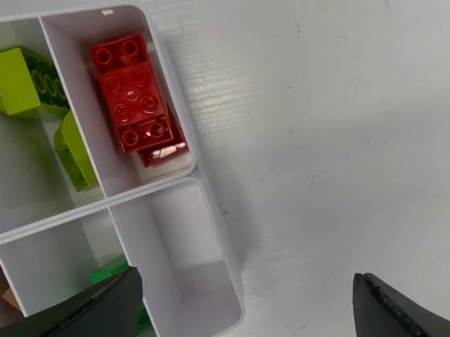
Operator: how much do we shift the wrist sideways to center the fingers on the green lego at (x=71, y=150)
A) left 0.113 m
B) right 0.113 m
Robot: A
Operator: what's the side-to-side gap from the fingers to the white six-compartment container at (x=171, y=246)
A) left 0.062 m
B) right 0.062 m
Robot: A
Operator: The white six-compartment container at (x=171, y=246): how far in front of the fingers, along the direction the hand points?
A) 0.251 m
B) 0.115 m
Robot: B
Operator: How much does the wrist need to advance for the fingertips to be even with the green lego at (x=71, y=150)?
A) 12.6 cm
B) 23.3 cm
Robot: A
